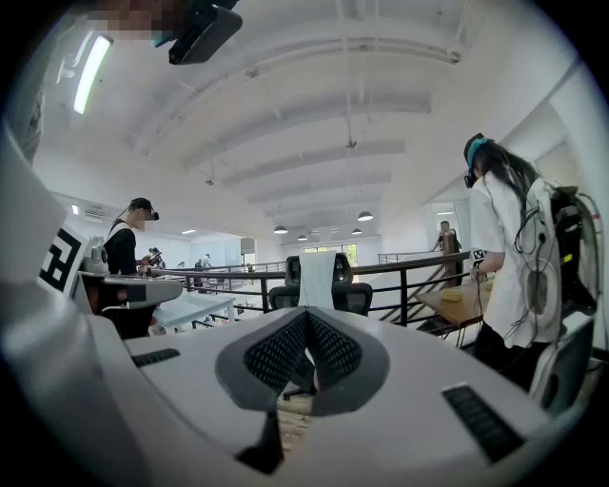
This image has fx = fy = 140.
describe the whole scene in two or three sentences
a wide fisheye shot looks out over a pale gripper-like device with dark textured pads, into a white room with a beamed ceiling and hanging lamps. a person in a white top with long dark hair stands at a wooden table on the right, and another person in dark clothes and a cap stands on the left. between them there's a black office chair with a light cloth draped over it, in front of a dark railing.
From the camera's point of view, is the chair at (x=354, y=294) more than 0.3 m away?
yes
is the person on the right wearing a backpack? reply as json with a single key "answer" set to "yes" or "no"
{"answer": "yes"}
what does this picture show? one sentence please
a fisheye view of a bright white room with a dark railing, where people wearing headsets stand working at tables.
